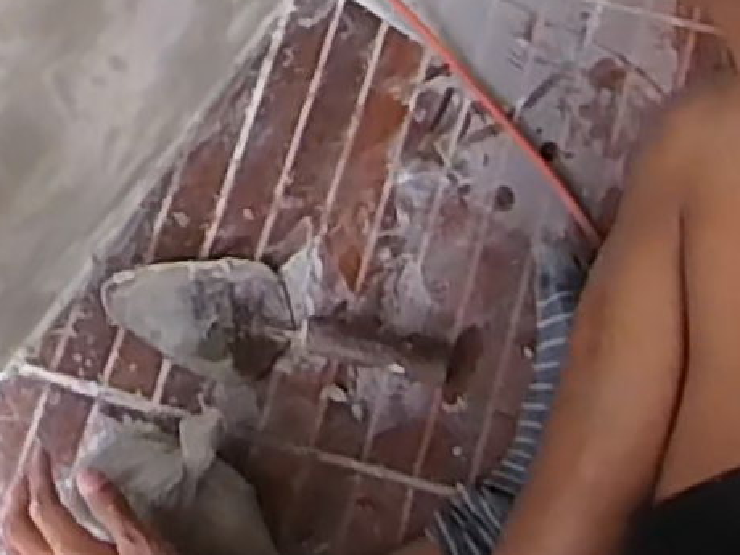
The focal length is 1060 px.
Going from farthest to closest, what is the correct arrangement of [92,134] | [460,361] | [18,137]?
1. [460,361]
2. [92,134]
3. [18,137]

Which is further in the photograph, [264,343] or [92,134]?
[264,343]

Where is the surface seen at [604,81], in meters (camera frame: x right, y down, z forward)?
(0.189, -0.158, 0.839)

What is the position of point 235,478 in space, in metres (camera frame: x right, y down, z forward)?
(-0.094, 0.142, 0.764)

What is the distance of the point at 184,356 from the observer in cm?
80.6

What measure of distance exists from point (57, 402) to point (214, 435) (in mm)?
164

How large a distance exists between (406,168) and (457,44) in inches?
4.46

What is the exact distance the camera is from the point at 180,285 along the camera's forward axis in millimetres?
812

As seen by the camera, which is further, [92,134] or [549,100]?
[549,100]

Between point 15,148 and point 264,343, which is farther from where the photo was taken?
point 264,343

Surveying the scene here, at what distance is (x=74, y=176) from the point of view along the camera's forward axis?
748 millimetres

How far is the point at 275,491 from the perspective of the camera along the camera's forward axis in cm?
79.1

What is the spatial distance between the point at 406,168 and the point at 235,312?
0.174 metres

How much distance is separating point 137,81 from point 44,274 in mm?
160

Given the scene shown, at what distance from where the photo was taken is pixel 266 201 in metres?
0.841

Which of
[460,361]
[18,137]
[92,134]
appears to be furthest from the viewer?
[460,361]

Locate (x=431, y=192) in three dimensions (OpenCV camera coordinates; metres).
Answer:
(0.049, -0.067, 0.833)

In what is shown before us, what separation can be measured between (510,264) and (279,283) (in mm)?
179

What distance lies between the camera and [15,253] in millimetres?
739

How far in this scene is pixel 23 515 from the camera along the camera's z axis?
2.285 feet

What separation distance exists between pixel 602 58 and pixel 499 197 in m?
0.144

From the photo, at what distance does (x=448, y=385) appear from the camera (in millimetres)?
807

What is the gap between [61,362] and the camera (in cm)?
83.2
